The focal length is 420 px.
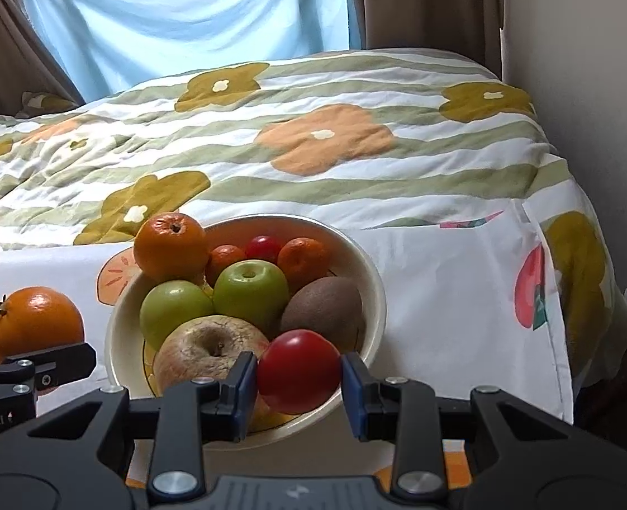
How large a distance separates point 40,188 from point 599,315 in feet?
4.167

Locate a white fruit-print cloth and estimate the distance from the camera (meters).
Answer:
[453,289], 0.311 meters

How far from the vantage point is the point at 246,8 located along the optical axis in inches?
53.59

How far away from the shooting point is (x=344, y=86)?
1.011m

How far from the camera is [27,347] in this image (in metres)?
0.165

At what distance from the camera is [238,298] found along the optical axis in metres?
0.270

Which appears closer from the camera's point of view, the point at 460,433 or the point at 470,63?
the point at 460,433

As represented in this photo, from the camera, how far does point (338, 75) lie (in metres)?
1.061

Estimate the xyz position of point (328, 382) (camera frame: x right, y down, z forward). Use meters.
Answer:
(0.005, 0.043, 0.135)

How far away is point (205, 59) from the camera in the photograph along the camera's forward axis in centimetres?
148.7

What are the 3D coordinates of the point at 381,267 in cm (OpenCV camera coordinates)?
(5.6, 1.0, 33.9)

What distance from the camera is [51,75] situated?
1.415 m

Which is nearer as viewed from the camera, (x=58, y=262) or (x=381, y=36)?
(x=58, y=262)

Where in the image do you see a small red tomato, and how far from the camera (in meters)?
(299, 371), 0.133 meters

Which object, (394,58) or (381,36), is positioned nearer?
(394,58)

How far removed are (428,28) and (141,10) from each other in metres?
1.084

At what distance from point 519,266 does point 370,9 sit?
1248 millimetres

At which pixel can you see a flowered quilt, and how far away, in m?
(291, 143), 0.849 m

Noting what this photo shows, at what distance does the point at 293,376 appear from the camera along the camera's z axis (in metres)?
0.133

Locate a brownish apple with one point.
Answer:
[210,349]

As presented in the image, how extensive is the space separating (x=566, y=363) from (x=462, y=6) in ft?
4.519

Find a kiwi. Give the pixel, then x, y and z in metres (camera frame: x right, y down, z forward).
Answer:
(324,310), at (0.007, 0.035, 0.266)
